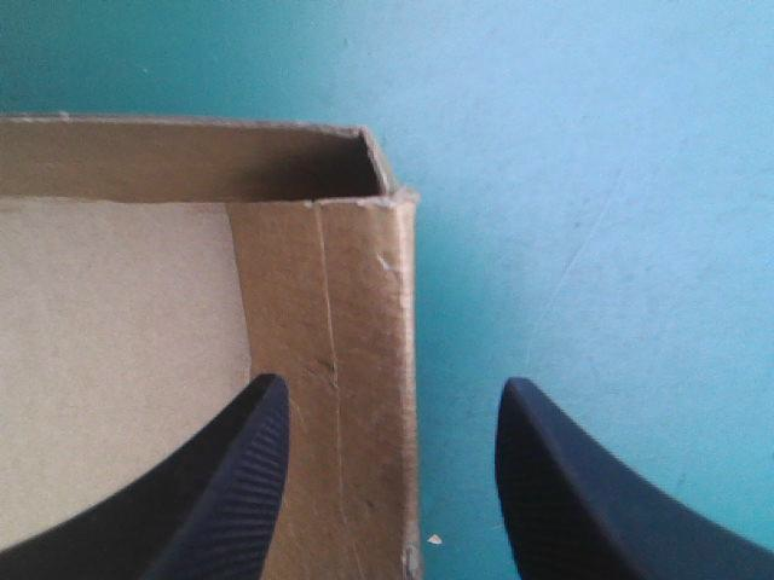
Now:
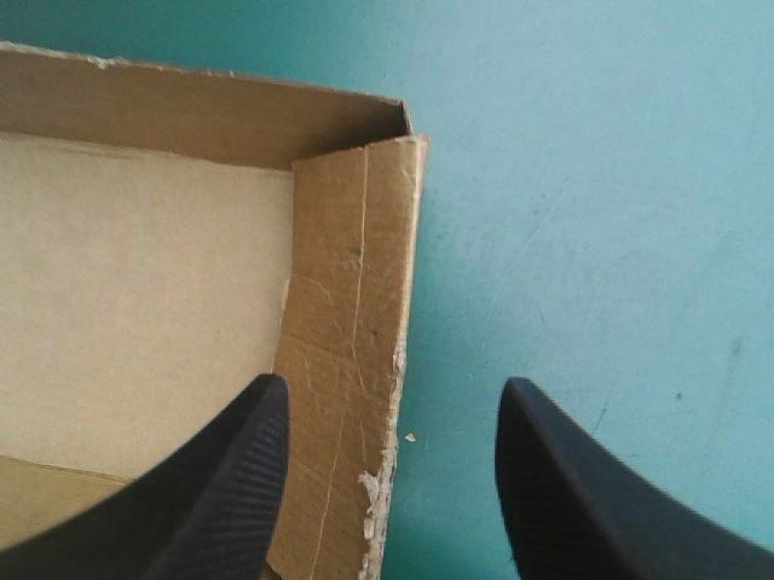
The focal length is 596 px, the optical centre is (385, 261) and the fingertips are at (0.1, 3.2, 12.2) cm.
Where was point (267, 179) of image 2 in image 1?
[197, 216]
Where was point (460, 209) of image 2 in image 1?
[472, 230]
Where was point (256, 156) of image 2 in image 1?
[173, 193]
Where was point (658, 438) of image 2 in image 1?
[753, 508]
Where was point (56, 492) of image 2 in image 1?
out of view
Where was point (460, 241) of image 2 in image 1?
[475, 275]
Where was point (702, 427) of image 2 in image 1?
out of view
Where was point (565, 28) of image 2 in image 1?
out of view
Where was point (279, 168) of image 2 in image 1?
[209, 200]
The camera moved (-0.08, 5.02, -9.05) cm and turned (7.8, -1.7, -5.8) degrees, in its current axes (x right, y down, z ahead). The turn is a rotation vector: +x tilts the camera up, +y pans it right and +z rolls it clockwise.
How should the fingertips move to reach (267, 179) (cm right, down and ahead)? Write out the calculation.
Same point in image 1: (197, 216)
Lens distortion: small
With the camera's turn undone = (197, 216) rotated by (-7.8, 1.7, 5.8) degrees = (218, 279)
Parallax in y = 279 - 179 = 100 px
Pixels from centre = 279 - 261 = 18 px
Depth = (focal length × move down - pixels from centre × move ahead) / parallax = (596 × 5.02 - 18 × (-9.05)) / 100 = (2991.92 - (-162.9)) / 100 = 3154.82 / 100 = 31.5 cm
Right of the camera = (x - centre x) × depth / focal length = (267 - 385) × 31.5 / 596 = -6.2 cm
Down from the camera = (y - centre y) × depth / focal length = (179 - 261) × 31.5 / 596 = -4.3 cm
Offset = (right, down, depth) - fingertips = (-6.2, -4.3, 31.5) - (0.1, 3.2, 12.2) = (-6.3, -7.5, 19.3) cm
Between the fingers? no
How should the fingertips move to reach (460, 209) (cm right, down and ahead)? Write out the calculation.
Same point in image 1: (472, 230)
Lens distortion: small
With the camera's turn undone = (472, 230) rotated by (-7.8, 1.7, 5.8) degrees = (489, 321)
Parallax in y = 321 - 209 = 112 px
Pixels from centre = 321 - 261 = 60 px
Depth = (focal length × move down - pixels from centre × move ahead) / parallax = (596 × 5.02 - 60 × (-9.05)) / 112 = (2991.92 - (-543)) / 112 = 3534.92 / 112 = 31.6 cm
Right of the camera = (x - centre x) × depth / focal length = (460 - 385) × 31.6 / 596 = 4.0 cm
Down from the camera = (y - centre y) × depth / focal length = (209 - 261) × 31.6 / 596 = -2.8 cm
Offset = (right, down, depth) - fingertips = (4.0, -2.8, 31.6) - (0.1, 3.2, 12.2) = (3.9, -6.0, 19.4) cm
Between the fingers? no
